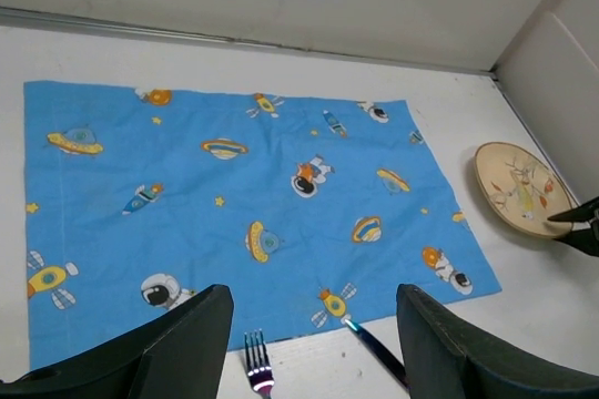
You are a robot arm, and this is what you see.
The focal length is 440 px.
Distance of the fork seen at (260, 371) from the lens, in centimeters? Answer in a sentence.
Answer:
In this image, the depth of the fork seen at (260, 371) is roughly 42.1 centimeters.
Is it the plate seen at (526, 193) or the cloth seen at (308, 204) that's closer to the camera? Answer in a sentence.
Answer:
From the camera's viewpoint, the closer of the plate seen at (526, 193) and the cloth seen at (308, 204) is the cloth.
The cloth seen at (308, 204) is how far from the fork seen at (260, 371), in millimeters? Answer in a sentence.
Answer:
A string stretched from the fork seen at (260, 371) to the cloth seen at (308, 204) would measure 223 millimeters.
